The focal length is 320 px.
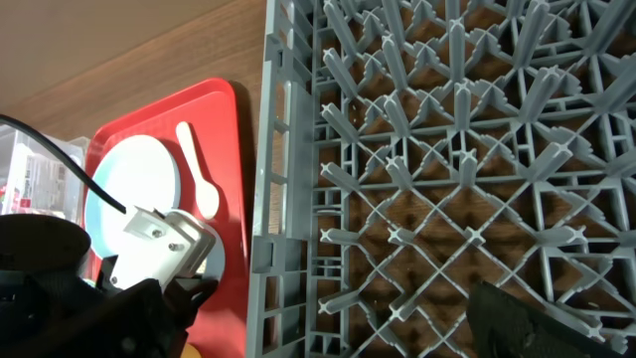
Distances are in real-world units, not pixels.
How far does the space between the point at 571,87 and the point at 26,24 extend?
74.0cm

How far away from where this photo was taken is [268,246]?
0.895 ft

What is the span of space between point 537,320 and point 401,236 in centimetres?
21.5

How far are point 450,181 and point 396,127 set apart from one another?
69mm

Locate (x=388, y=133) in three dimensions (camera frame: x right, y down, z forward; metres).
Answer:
(0.073, -0.044, 0.321)

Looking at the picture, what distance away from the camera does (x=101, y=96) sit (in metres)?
0.566

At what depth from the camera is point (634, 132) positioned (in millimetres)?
245

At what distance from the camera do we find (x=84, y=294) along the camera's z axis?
20.2cm

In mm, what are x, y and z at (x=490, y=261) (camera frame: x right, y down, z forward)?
(148, 70, 269)

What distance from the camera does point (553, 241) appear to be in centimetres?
23.7

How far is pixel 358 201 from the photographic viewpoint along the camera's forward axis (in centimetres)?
32.7

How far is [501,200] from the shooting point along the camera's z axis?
0.905 ft

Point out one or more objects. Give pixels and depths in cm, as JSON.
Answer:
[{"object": "plate", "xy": [139, 170], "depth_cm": 47.7}, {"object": "white spoon", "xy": [196, 172], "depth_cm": 42.0}]

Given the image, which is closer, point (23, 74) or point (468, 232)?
point (468, 232)

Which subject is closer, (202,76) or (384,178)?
(384,178)

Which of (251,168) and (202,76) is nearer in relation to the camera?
(251,168)

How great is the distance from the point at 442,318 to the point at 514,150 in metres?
0.157

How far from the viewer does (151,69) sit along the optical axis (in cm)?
52.6
